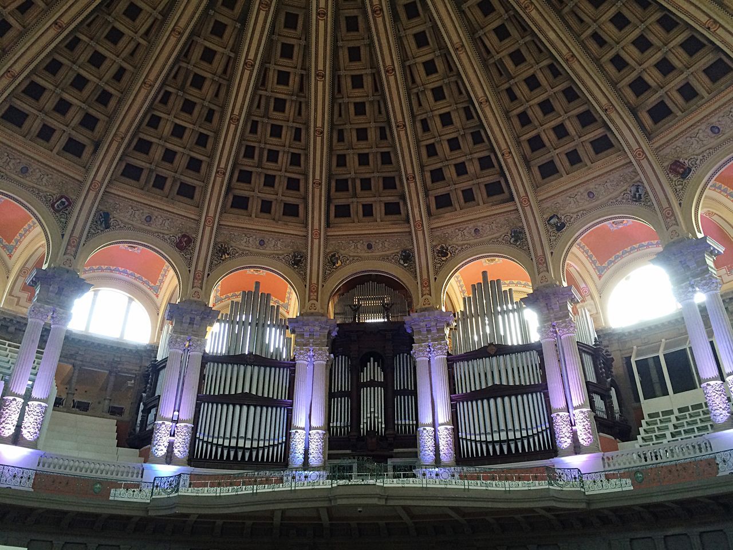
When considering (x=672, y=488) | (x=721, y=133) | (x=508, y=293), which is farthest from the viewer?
(x=508, y=293)

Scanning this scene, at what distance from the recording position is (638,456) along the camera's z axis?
77.4ft

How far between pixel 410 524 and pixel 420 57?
886 inches

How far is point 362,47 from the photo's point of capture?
3325cm

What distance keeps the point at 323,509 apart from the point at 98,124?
21617 mm

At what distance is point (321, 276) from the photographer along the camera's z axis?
111 ft

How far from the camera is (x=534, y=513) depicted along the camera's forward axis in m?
23.2

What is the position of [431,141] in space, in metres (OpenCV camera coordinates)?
(3.51, -7.20, 34.50)

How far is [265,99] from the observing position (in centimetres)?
3409

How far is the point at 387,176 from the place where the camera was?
116 feet

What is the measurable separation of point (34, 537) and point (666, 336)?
29.5 metres

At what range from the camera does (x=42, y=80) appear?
29.5 metres

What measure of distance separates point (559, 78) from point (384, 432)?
19.1 metres

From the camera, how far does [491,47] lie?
32.0 meters

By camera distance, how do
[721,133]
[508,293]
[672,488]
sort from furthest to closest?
[508,293], [721,133], [672,488]

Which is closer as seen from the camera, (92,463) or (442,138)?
(92,463)

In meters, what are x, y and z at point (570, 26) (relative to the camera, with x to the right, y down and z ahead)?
(9.61, -11.75, 30.14)

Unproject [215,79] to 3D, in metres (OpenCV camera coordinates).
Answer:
(-7.84, -10.09, 33.03)

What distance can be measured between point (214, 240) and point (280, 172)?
5297mm

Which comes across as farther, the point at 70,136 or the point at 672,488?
the point at 70,136

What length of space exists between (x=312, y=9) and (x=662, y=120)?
1751cm

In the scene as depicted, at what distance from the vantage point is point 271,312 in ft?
109
